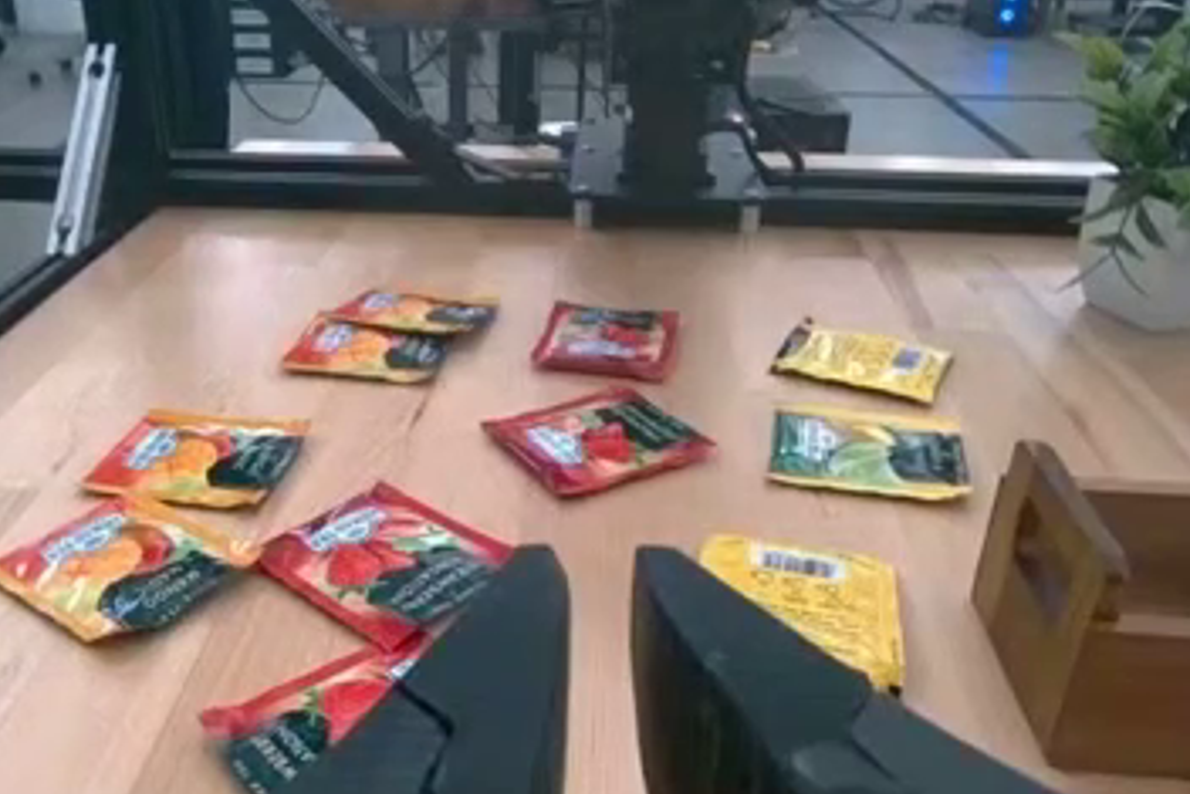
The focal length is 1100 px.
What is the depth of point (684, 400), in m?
0.501
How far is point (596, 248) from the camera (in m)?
0.681
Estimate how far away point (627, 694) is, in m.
0.329
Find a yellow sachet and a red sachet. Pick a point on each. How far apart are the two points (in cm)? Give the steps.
Yellow sachet: at (853, 359), depth ≈ 52.8 cm
Red sachet: at (596, 342), depth ≈ 54.3 cm
Offset in the image plane ≈ 12.2 cm
Depth offset = 54.3 - 52.8 = 1.5 cm
Distance = √(offset in the image plane² + depth offset²) = √(12.2² + 1.5²) = 12.3 cm
